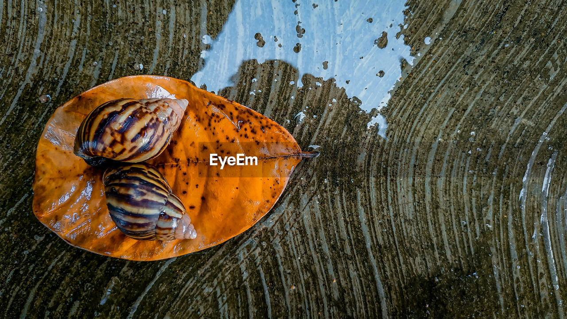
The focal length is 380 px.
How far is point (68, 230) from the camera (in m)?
0.199
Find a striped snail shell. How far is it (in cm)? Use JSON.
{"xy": [128, 129], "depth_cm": 17.1}
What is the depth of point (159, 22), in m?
0.220
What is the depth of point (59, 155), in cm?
19.4
